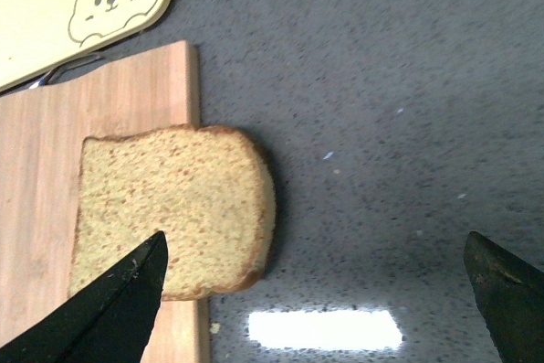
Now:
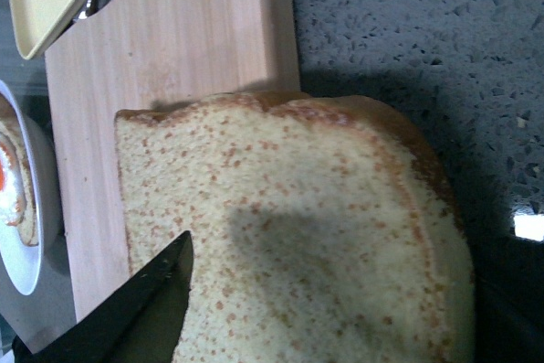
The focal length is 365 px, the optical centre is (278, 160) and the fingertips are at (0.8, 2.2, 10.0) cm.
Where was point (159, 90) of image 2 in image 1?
[110, 130]
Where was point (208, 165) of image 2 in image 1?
[159, 157]
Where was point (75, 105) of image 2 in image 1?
[11, 144]
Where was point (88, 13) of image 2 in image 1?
[42, 84]
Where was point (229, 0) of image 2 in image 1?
[168, 88]
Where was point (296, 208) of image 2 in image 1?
[207, 168]
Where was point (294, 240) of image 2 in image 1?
[205, 181]
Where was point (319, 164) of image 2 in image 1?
[219, 148]
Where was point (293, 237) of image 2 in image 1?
[205, 180]
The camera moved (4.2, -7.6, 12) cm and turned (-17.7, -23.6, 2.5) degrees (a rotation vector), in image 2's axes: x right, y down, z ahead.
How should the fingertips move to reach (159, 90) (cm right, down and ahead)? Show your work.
Same point in image 1: (110, 130)
Lens distortion: small
With the camera's turn undone = (110, 130) rotated by (17.7, 23.6, -2.5) degrees = (263, 21)
Disparity in x = 263 - 159 = 104 px
Pixels from centre = 263 - 278 = -15 px
Depth = (focal length · move right - pixels from centre · move ahead) / disparity = (365 · 4.2 - (-15) · 12) / 104 = (1533 - (-180)) / 104 = 1713 / 104 = 16.5 cm
Right of the camera = (x - centre x) · depth / focal length = (159 - 278) · 16.5 / 365 = -5.4 cm
Down from the camera = (y - centre y) · depth / focal length = (90 - 160) · 16.5 / 365 = -3.2 cm
From the fingertips = (right, down, depth) - fingertips = (-5.4, -3.2, 16.5) - (0.8, 2.2, 10.0) = (-6.2, -5.4, 6.5) cm
Between the fingers? no
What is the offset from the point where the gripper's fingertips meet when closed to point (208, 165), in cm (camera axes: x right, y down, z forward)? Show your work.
Same point in image 1: (159, 157)
Lens distortion: small
With the camera's turn undone = (159, 157) rotated by (17.7, 23.6, -2.5) degrees = (310, 44)
Disparity in y = 44 - 165 = -121 px
Pixels from centre = 44 - 160 = -116 px
Depth = (focal length · move down - pixels from centre · move ahead) / disparity = (365 · (-7.6) - (-116) · 12) / (-121) = (-2774 - (-1392)) / (-121) = -1382 / (-121) = 11.4 cm
Right of the camera = (x - centre x) · depth / focal length = (208 - 278) · 11.4 / 365 = -2.2 cm
Down from the camera = (y - centre y) · depth / focal length = (165 - 160) · 11.4 / 365 = 0.2 cm
From the fingertips = (right, down, depth) - fingertips = (-2.2, 0.2, 11.4) - (0.8, 2.2, 10.0) = (-3.0, -2.0, 1.4) cm
Between the fingers? no
